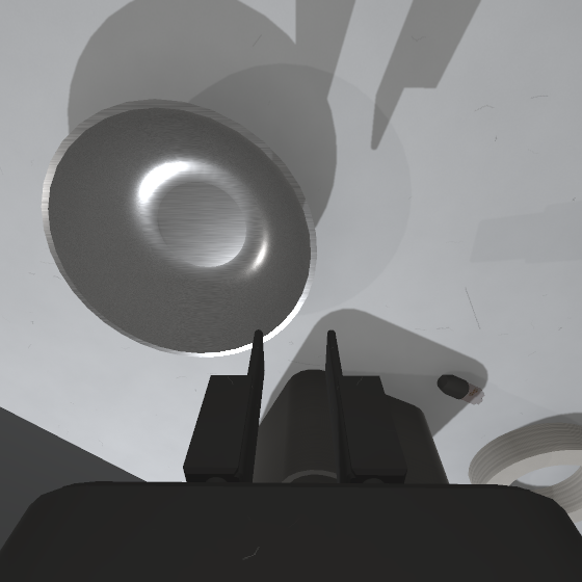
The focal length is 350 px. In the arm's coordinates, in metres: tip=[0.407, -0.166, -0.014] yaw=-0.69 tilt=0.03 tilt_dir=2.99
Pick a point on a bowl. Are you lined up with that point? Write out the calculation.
Bowl: at (179, 228)
Going straight down, the gripper lands at: (297, 286)
Error right in the picture ~ -0.070 m
Error up in the picture ~ 0.021 m
Picture right, in the arm's axes = (cos(yaw), sin(yaw)) = (cos(-0.69), sin(-0.69)) = (0.771, -0.637)
Picture up, in the arm's axes = (-sin(yaw), cos(yaw)) = (0.637, 0.771)
Move = error right * picture right + error up * picture up = -0.070 * (0.771, -0.637) + 0.021 * (0.637, 0.771) = (-0.041, 0.061) m
New position = tip + move = (0.407, -0.166) + (-0.041, 0.061) = (0.366, -0.105) m
Length of the move = sqrt((-0.041)**2 + 0.061**2) = 0.073 m
Lined up (within 0.02 m)? 0.073 >= 0.02, so no
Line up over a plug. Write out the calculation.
Plug: at (459, 389)
Going straight down, the gripper lands at: (297, 286)
Error right in the picture ~ 0.115 m
Error up in the picture ~ -0.093 m
Picture right, in the arm's axes = (cos(yaw), sin(yaw)) = (cos(-0.69), sin(-0.69)) = (0.771, -0.637)
Picture up, in the arm's axes = (-sin(yaw), cos(yaw)) = (0.637, 0.771)
Move = error right * picture right + error up * picture up = 0.115 * (0.771, -0.637) + (-0.093) * (0.637, 0.771) = (0.029, -0.145) m
New position = tip + move = (0.407, -0.166) + (0.029, -0.145) = (0.436, -0.311) m
Length of the move = sqrt(0.029**2 + (-0.145)**2) = 0.148 m
Already lined up (within 0.02 m)? 0.148 >= 0.02, so no
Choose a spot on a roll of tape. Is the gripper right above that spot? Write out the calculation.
Roll of tape: at (532, 455)
Going straight down, the gripper lands at: (297, 286)
Error right in the picture ~ 0.178 m
Error up in the picture ~ -0.150 m
Picture right, in the arm's axes = (cos(yaw), sin(yaw)) = (cos(-0.69), sin(-0.69)) = (0.771, -0.637)
Picture up, in the arm's axes = (-sin(yaw), cos(yaw)) = (0.637, 0.771)
Move = error right * picture right + error up * picture up = 0.178 * (0.771, -0.637) + (-0.150) * (0.637, 0.771) = (0.042, -0.229) m
New position = tip + move = (0.407, -0.166) + (0.042, -0.229) = (0.449, -0.395) m
Length of the move = sqrt(0.042**2 + (-0.229)**2) = 0.233 m
Lined up (within 0.02 m)? 0.233 >= 0.02, so no
